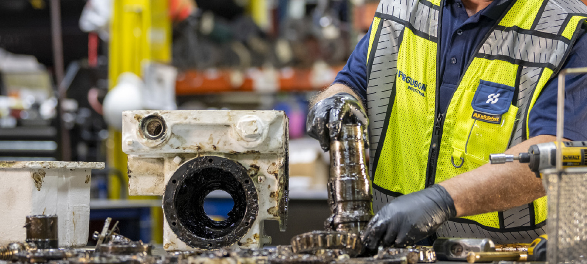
Q1. Is the black nitrile glove at (x=409, y=218)'s width under 0.53 ft?
1: No
2: Yes
A1. 2

Q2. Could you estimate how far the white cast iron gearbox housing at (x=207, y=169) is from the camera?
1: 1 ft
2: 3 ft
3: 6 ft
4: 2 ft
A2. 3

